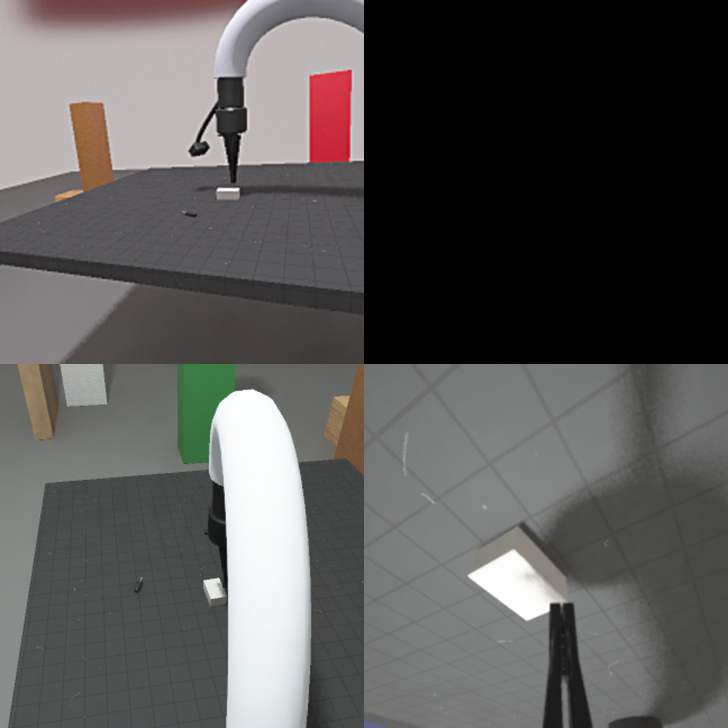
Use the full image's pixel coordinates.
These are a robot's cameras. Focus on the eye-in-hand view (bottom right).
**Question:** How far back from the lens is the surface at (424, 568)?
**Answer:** 15.2 cm

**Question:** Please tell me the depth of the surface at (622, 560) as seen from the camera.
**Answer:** 14.8 cm

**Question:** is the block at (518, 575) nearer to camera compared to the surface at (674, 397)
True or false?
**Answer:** false

